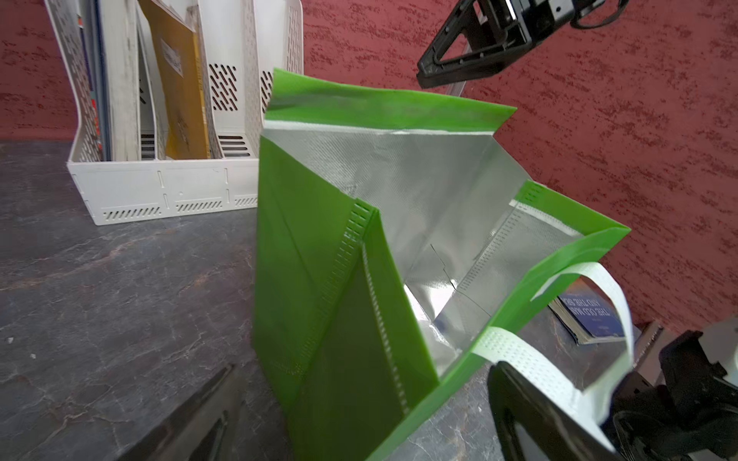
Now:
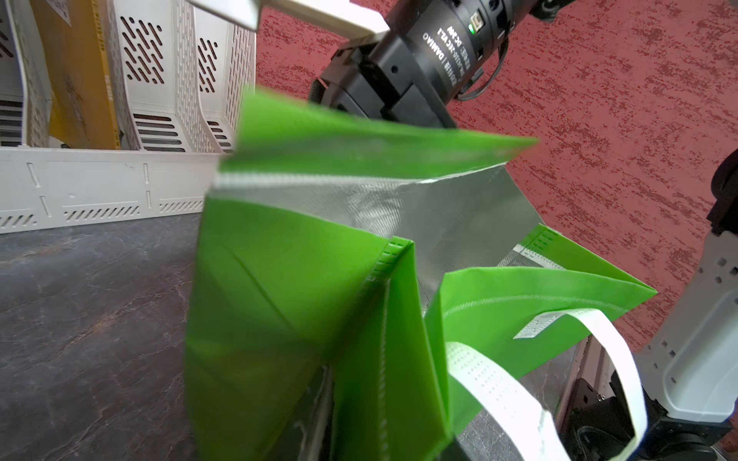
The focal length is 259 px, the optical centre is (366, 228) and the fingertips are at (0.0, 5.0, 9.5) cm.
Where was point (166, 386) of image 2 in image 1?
[239, 325]
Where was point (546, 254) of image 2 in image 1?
[537, 205]
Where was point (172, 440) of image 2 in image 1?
[243, 360]
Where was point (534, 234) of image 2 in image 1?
[524, 189]
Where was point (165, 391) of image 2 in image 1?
[238, 328]
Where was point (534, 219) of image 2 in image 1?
[522, 176]
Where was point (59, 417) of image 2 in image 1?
[177, 334]
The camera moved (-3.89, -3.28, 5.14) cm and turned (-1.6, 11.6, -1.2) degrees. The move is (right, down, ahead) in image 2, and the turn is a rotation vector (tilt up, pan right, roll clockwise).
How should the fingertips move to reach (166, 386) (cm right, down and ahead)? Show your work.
Match in image 1: (239, 325)
Lens distortion: small
With the camera's turn undone = (239, 325) rotated by (1.6, -11.6, 1.2) degrees = (165, 326)
Parallax in y = 326 − 386 = -60 px
Pixels from centre = 326 − 228 = 98 px
Depth = (focal length × move down − pixels from centre × move ahead) ÷ parallax = (259 × (-3.28) − 98 × 5.14) ÷ (-60) = (-849.52 − 503.72) ÷ (-60) = -1353.24 ÷ (-60) = 22.6 cm
Right of the camera ≈ -17.5 cm
Down from the camera ≈ 13.0 cm
From the fingertips = (right, down, depth) − fingertips = (-17.5, 13.0, 22.6) − (0.0, 5.0, 9.5) = (-17.5, 8.0, 13.1) cm
Would closing now pinch that exact spot? no
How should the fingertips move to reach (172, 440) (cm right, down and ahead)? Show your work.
Match in image 1: (243, 360)
Lens distortion: small
With the camera's turn undone = (243, 360) rotated by (1.6, -11.6, 1.2) degrees = (170, 364)
Parallax in y = 364 − 440 = -76 px
Pixels from centre = 364 − 228 = 136 px
Depth = (focal length × move down − pixels from centre × move ahead) ÷ parallax = (259 × (-3.28) − 136 × 5.14) ÷ (-76) = (-849.52 − 699.04) ÷ (-76) = -1548.56 ÷ (-76) = 20.4 cm
Right of the camera ≈ -15.4 cm
Down from the camera ≈ 15.7 cm
From the fingertips = (right, down, depth) − fingertips = (-15.4, 15.7, 20.4) − (0.0, 5.0, 9.5) = (-15.4, 10.7, 10.9) cm
Would closing now pinch that exact spot? no
